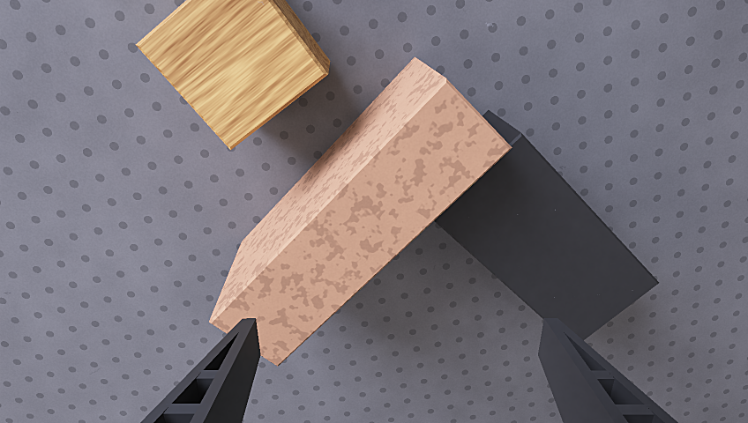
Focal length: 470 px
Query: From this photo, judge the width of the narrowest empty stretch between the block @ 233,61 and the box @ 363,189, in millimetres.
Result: 25
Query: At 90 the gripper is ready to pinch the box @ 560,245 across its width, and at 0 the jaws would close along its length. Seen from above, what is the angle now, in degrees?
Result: 44
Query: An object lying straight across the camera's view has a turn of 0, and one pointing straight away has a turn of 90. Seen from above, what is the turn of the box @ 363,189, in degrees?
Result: 46
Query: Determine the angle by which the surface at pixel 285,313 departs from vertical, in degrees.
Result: 90
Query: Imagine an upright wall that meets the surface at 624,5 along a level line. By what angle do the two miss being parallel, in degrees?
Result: 90
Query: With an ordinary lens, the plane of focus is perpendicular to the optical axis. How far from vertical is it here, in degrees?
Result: 66
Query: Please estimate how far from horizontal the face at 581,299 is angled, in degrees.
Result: 0
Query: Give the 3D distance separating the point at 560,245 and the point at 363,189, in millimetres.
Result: 91
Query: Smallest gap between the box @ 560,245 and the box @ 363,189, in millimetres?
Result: 8
